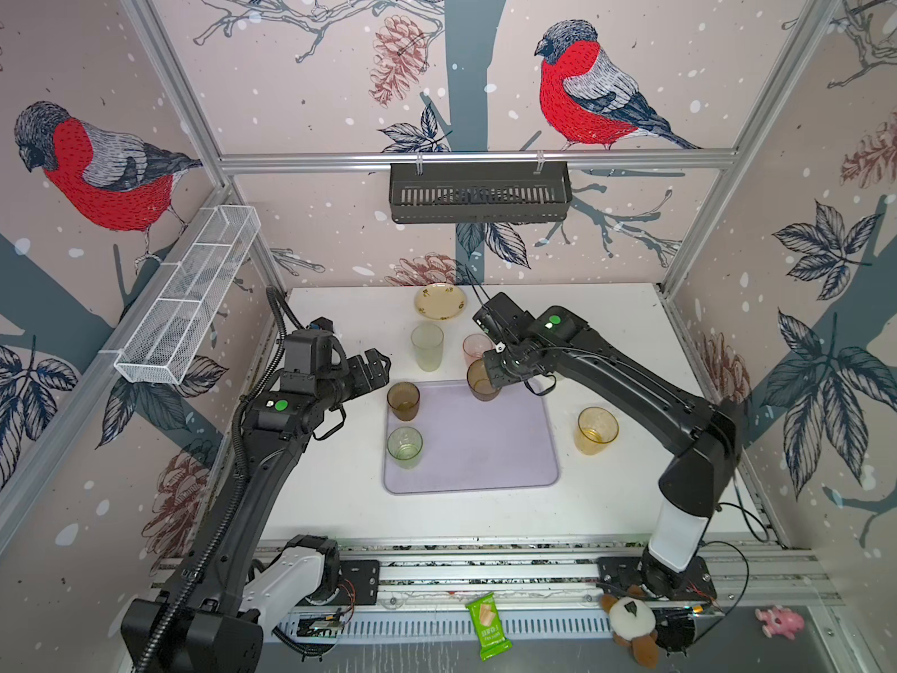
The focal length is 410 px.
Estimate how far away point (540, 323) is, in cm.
55.7
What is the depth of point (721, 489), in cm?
48.4
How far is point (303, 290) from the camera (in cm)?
123.5
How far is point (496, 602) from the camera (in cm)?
73.1
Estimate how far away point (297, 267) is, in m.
1.208
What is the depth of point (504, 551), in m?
0.805
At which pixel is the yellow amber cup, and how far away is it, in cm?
(595, 430), 92.9 cm
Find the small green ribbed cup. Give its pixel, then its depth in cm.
(404, 442), 90.7 cm
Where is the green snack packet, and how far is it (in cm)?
(485, 613), 70.1 cm
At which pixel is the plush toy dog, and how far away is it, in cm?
(633, 621), 68.0 cm
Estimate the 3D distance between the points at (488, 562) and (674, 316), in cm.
88.8
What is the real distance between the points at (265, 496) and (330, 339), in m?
0.220
